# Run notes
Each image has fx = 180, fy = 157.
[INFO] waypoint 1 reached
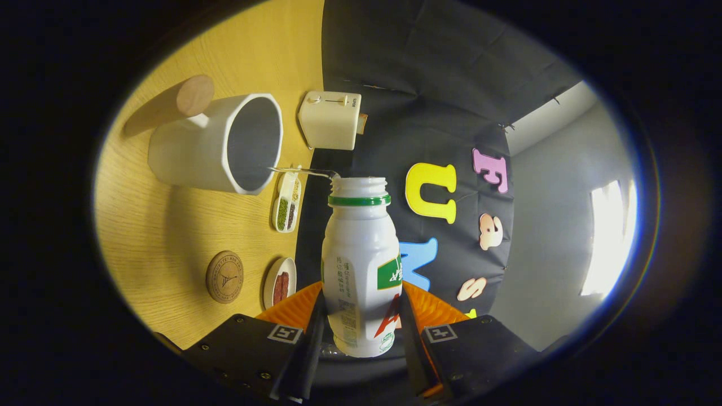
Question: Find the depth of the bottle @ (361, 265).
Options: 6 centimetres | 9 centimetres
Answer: 9 centimetres

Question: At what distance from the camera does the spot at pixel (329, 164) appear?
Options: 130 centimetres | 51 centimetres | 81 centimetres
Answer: 81 centimetres

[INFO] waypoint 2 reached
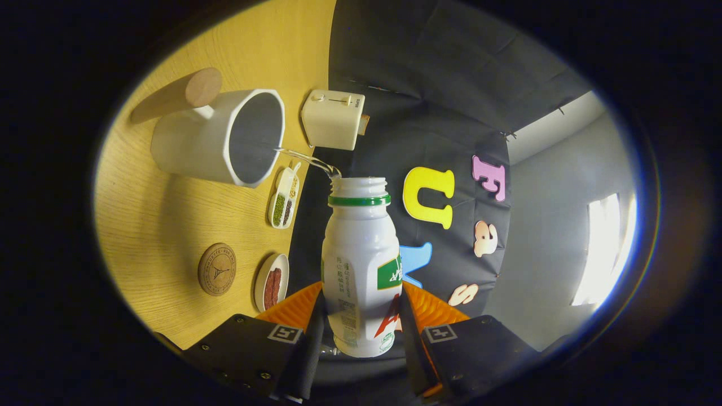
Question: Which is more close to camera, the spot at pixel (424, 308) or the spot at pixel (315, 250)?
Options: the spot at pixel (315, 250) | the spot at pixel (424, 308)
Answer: the spot at pixel (424, 308)

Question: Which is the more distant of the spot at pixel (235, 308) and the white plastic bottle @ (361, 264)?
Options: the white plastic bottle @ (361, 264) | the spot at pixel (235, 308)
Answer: the spot at pixel (235, 308)

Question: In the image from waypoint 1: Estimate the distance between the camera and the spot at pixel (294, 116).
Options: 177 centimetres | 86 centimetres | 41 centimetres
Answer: 41 centimetres

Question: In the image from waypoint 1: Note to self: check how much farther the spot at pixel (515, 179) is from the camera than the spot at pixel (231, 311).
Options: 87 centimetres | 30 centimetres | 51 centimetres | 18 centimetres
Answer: 87 centimetres

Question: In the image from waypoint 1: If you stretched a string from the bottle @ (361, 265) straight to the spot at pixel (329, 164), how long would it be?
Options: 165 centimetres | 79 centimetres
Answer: 79 centimetres

